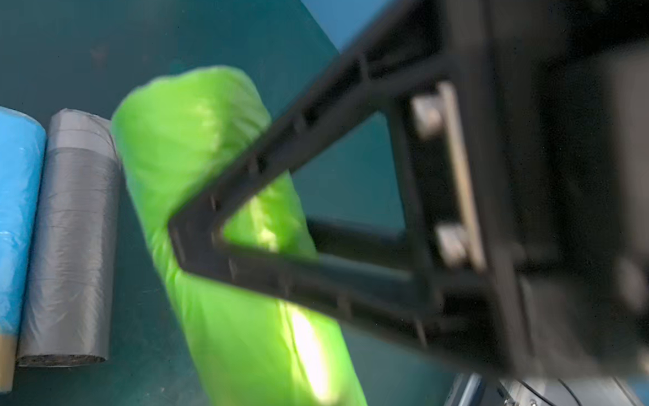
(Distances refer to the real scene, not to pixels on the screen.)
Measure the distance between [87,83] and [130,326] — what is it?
0.599 ft

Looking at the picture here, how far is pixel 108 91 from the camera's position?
10.89 inches

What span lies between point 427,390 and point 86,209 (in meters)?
0.325

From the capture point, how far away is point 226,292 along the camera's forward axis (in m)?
0.098

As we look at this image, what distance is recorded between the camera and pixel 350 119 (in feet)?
0.260

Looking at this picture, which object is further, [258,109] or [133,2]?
[133,2]

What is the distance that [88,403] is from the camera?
0.637 ft

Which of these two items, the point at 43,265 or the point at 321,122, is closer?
the point at 321,122

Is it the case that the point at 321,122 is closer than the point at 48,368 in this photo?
Yes

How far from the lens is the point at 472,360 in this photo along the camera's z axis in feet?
0.246

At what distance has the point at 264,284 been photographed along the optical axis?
0.089 m

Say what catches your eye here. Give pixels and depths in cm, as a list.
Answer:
- grey roll (76,251): 18.9 cm

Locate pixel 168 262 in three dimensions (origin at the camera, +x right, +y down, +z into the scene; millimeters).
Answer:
(-45, 16, 99)

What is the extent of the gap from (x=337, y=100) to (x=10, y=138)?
213 mm

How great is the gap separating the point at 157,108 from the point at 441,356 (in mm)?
92

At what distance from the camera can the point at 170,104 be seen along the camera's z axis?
102 millimetres

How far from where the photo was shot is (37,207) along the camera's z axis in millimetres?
196

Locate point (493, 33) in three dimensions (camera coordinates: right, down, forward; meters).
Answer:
(0.027, -0.027, 0.069)
